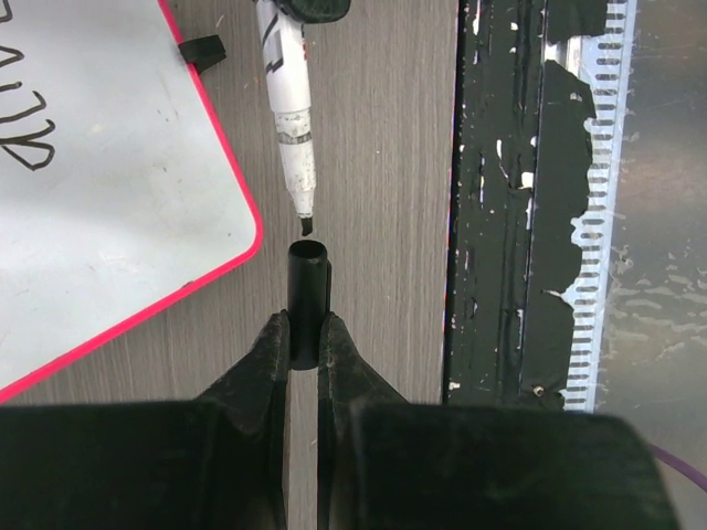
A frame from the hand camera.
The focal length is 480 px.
**Question:** What's the camera depth reading for the marker at (295, 133) (inches)?
**Answer:** 4.4

**Question:** In this picture, how far from the camera is the bench at (383, 166) (inches)?
**Answer:** 14.7

**Question:** At what distance from the camera does the cap at (307, 287) appear (inches)?
**Answer:** 5.0

**Question:** The whiteboard at (107, 210) and the spot at (223, 289): how much farther off is the second one (inches)?
**Answer:** 4.6

**Question:** what depth is the spot at (551, 173) at
Give it in inches.
**Answer:** 15.2

**Question:** What's the camera's distance to the spot at (219, 83) (inches)?
**Answer:** 13.7

**Question:** whats closer to the camera the spot at (549, 462) or the spot at (677, 319)
**Answer:** spot at (549, 462)

**Question:** Need depth of the spot at (271, 257) from the camera. Give it in inches.
**Answer:** 14.8

